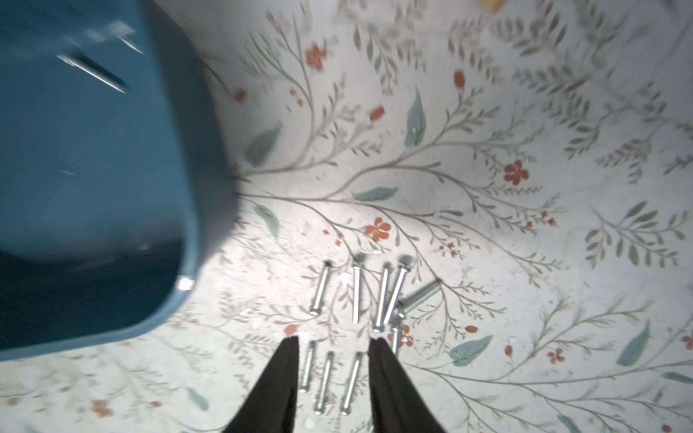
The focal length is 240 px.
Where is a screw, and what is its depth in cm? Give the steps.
Pixel: (306, 386)
Edges: (303, 392), (312, 340)
Size in the image = √((312 − 303)² + (392 − 340)²) = 53 px
Physical size ≈ 4.0 cm
Depth = focal length × physical size / size in the image = 240 × 4.0 / 53 = 18.1 cm
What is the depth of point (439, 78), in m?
0.143
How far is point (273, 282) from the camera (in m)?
0.172
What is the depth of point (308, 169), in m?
0.157
